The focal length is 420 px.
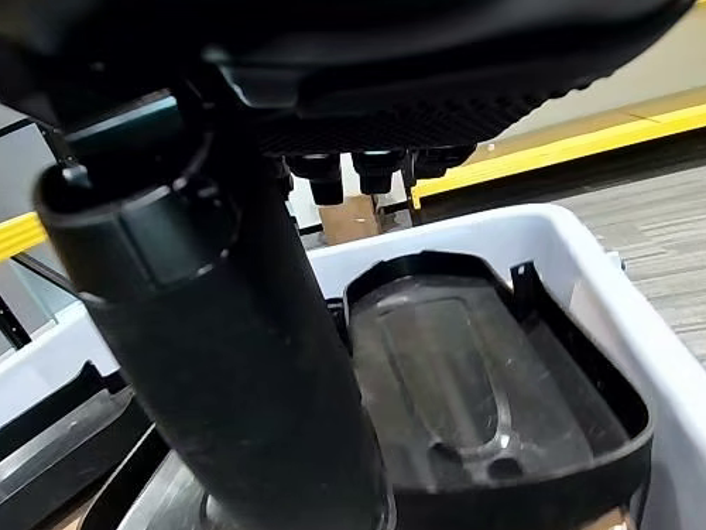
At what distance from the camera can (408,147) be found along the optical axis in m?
0.080

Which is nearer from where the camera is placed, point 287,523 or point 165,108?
point 165,108

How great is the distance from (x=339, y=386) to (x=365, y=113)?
47mm

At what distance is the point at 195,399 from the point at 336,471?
0.107 ft

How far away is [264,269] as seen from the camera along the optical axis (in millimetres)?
66

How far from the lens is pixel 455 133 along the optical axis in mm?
75

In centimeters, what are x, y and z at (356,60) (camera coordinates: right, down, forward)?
(0.0, -2.6, 5.7)

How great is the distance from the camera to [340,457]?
80 mm

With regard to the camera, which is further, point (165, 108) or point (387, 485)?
point (387, 485)

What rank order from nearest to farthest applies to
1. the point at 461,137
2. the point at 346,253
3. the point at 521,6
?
the point at 521,6 → the point at 461,137 → the point at 346,253

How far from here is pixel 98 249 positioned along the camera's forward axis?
0.055m

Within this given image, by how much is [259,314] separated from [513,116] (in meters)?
0.049

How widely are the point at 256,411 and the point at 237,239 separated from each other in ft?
0.094

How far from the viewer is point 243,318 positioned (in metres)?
0.064

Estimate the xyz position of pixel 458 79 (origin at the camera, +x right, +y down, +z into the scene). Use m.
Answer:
(0.013, -0.024, 0.058)

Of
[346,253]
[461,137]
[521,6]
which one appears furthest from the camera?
[346,253]

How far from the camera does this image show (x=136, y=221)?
0.179 ft

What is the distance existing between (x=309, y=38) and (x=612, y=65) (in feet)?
0.124

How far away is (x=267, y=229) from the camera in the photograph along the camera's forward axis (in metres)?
0.067

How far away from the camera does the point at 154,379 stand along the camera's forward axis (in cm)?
6.5

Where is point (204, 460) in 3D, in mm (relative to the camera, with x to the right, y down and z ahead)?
(-26, 34, 71)

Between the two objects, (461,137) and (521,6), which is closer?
(521,6)

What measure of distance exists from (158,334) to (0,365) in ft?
1.449
